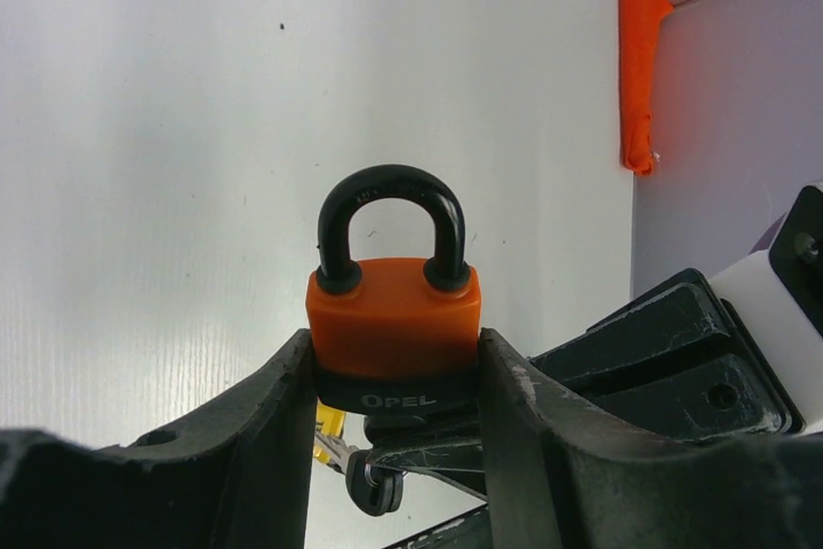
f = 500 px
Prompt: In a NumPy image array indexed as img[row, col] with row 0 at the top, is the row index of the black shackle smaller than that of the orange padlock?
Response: yes

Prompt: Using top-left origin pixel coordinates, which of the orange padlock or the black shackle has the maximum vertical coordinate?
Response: the orange padlock

